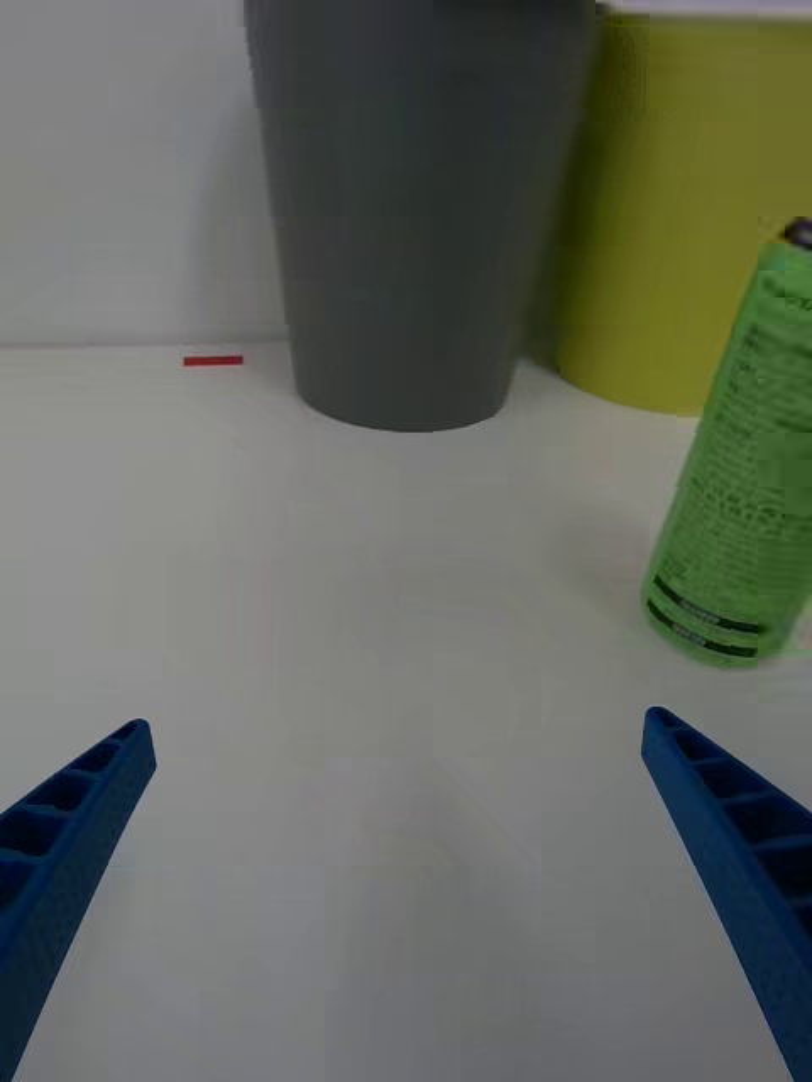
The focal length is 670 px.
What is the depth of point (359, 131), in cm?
32.4
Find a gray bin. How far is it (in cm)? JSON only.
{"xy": [413, 193], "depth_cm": 34.0}
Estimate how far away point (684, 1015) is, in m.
0.170
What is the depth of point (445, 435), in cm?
43.3
